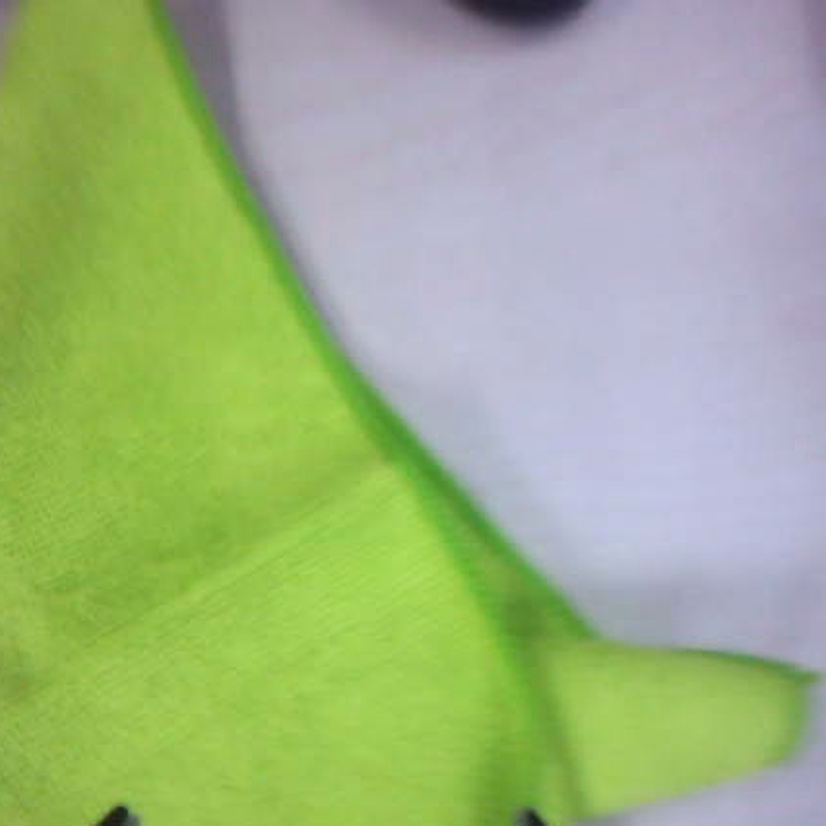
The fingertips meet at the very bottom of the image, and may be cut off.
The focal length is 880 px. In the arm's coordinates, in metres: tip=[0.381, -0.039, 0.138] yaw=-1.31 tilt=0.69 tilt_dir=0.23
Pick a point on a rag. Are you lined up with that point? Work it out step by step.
Rag: pixel (159, 642)
Spot straight below the gripper: (350, 730)
Error right in the picture ~ -0.040 m
Error up in the picture ~ 0.017 m
Picture right, in the arm's axes = (cos(yaw), sin(yaw)) = (cos(-1.31), sin(-1.31)) = (0.258, -0.966)
Picture up, in the arm's axes = (-sin(yaw), cos(yaw)) = (0.966, 0.258)
Move = error right * picture right + error up * picture up = -0.040 * (0.258, -0.966) + 0.017 * (0.966, 0.258) = (0.006, 0.043) m
New position = tip + move = (0.381, -0.039) + (0.006, 0.043) = (0.387, 0.004) m
Distance to move = sqrt(0.006**2 + 0.043**2) = 0.043 m
Lined up (within 0.02 m)? 0.043 >= 0.02, so no
